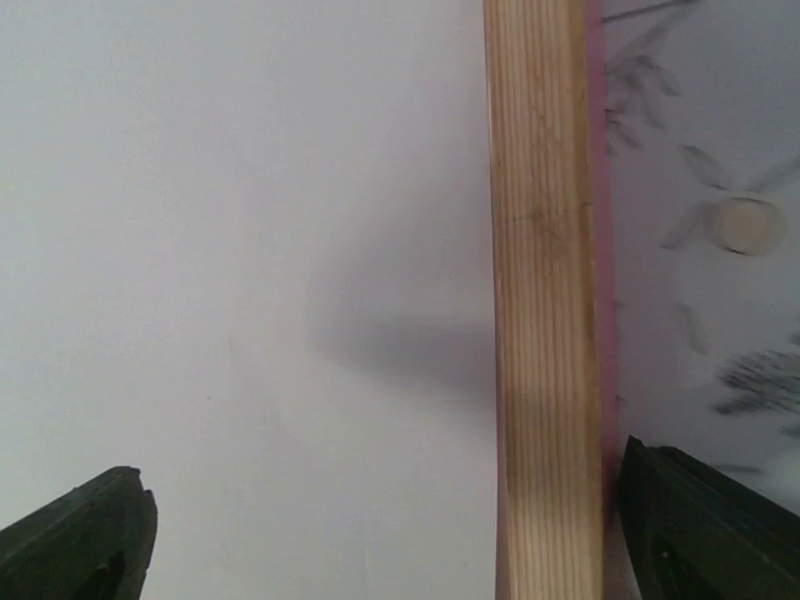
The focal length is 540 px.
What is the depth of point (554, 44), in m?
0.092
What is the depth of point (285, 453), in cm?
14.2
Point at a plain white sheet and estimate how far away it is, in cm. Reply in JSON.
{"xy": [180, 175], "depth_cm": 15.8}
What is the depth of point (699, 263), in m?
0.091
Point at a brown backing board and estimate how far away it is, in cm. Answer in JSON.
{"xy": [534, 28], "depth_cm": 9.5}
